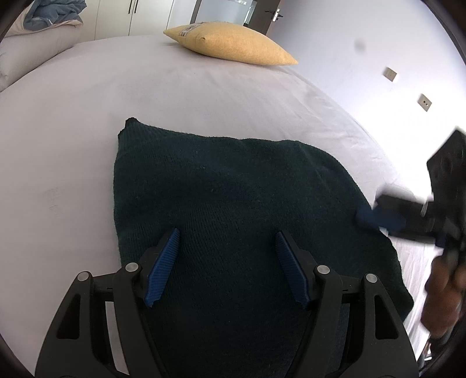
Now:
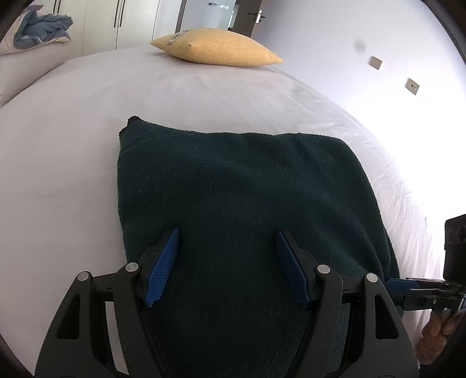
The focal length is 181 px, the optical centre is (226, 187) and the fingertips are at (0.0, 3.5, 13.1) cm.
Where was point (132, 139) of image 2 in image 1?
[130, 141]
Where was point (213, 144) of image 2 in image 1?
[213, 148]
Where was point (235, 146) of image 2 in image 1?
[236, 150]
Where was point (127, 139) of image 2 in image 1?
[125, 141]
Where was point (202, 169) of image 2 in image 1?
[202, 175]
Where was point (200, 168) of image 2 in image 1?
[201, 173]
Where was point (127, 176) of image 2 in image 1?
[124, 180]
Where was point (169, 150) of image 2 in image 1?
[169, 153]
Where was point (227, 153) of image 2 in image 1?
[228, 157]
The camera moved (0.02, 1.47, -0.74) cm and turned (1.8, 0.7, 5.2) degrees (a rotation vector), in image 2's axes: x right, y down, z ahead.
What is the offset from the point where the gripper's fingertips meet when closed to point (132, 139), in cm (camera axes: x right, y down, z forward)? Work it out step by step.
In image 1: (130, 141)
Lens distortion: too large to triangulate
Estimated depth ≈ 17.2 cm
Right of the camera ≈ -10.2 cm
Down from the camera ≈ -5.2 cm
Offset = (right, down, depth) − fingertips = (-10.2, -5.2, 17.2) − (0.0, 3.5, 13.1) = (-10.2, -8.7, 4.1) cm
Between the fingers? no
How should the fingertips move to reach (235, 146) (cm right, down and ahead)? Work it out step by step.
In image 1: (236, 150)
Lens distortion: small
Without the rotation = (236, 150) rotated by (-1.8, -0.7, -5.2) degrees = (231, 155)
Shift in y = 155 − 146 = 9 px, too small to triangulate
Estimated depth ≈ 17.9 cm
Right of the camera = (x − centre x) × depth ÷ focal length = (235 − 226) × 17.9 ÷ 181 = 0.9 cm
Down from the camera = (y − centre y) × depth ÷ focal length = (146 − 187) × 17.9 ÷ 181 = -4.1 cm
Offset = (right, down, depth) − fingertips = (0.9, -4.1, 17.9) − (0.0, 3.5, 13.1) = (0.9, -7.6, 4.8) cm
Between the fingers? no
